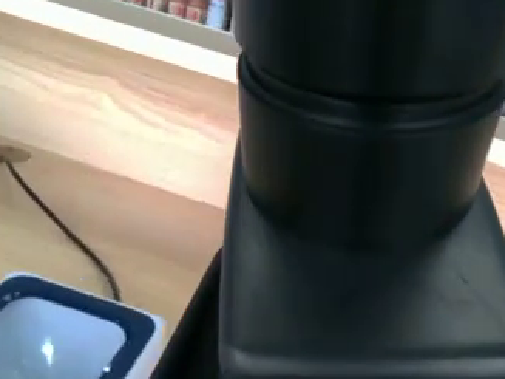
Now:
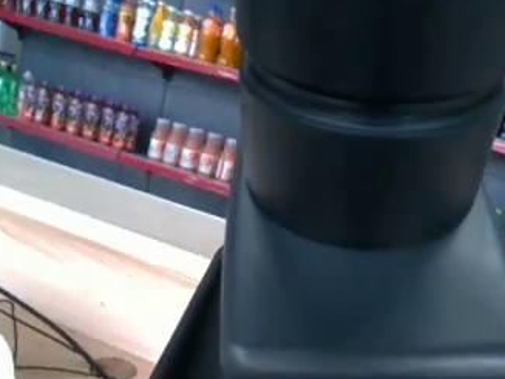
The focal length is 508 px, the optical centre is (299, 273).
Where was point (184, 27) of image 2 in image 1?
out of view
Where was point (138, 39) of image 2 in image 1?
out of view
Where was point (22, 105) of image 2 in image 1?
out of view
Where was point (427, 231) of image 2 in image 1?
on the gripper
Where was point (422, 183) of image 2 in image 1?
on the gripper
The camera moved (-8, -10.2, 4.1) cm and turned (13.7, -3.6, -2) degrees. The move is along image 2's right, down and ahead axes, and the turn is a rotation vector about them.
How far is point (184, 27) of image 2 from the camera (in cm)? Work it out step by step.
In image 1: out of view, so can't triangulate
Estimated depth ≈ 169.9 cm
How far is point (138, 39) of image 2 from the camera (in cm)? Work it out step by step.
In image 1: out of view, so can't triangulate
Estimated depth ≈ 172.5 cm
